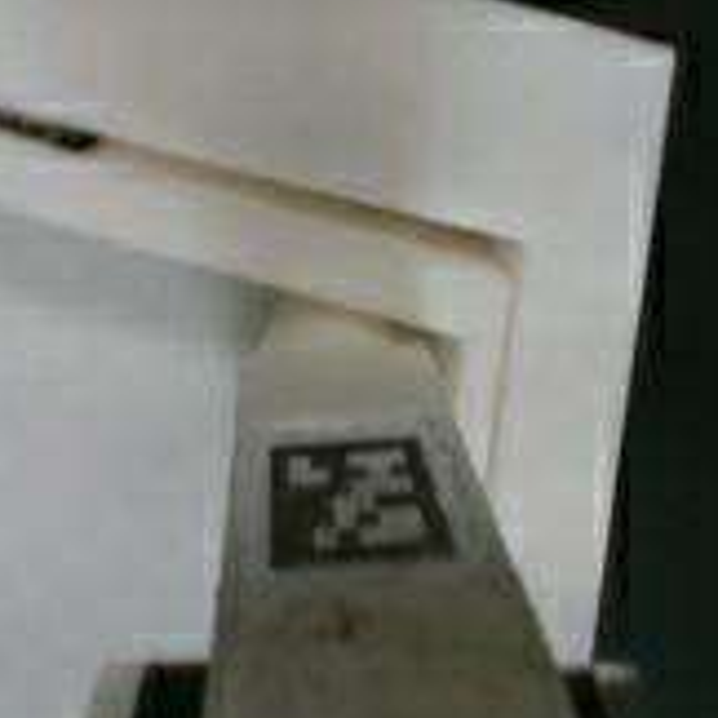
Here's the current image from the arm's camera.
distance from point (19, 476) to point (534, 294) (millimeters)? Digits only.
101
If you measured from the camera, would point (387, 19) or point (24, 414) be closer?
point (387, 19)
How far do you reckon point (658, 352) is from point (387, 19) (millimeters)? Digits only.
74
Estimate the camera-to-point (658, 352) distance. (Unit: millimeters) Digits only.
146
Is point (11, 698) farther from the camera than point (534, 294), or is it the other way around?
point (11, 698)
